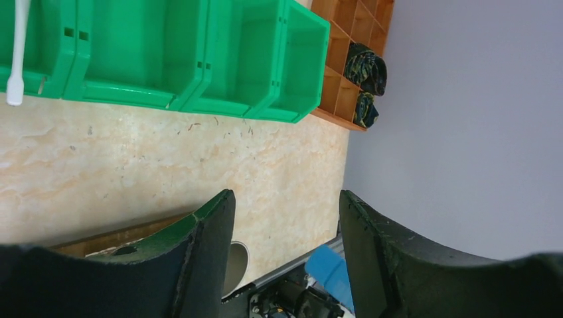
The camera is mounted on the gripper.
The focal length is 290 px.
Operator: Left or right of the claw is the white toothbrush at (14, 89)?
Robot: left
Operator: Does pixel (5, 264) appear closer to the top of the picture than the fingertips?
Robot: no
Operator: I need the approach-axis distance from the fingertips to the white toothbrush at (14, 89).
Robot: 0.111 m
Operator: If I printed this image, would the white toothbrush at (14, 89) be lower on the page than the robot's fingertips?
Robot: no
